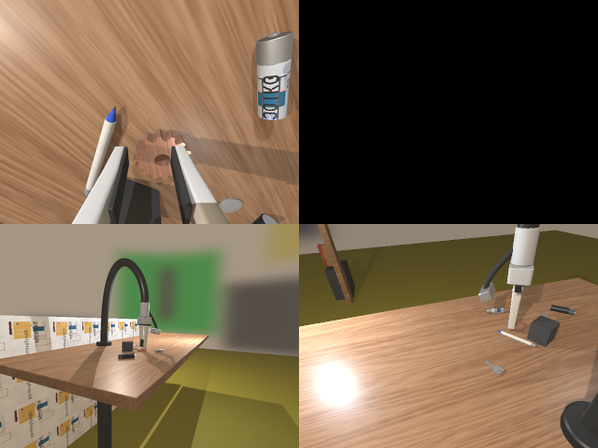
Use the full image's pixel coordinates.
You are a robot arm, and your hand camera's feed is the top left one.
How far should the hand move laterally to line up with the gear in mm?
5 mm right

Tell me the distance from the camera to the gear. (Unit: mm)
~97 mm

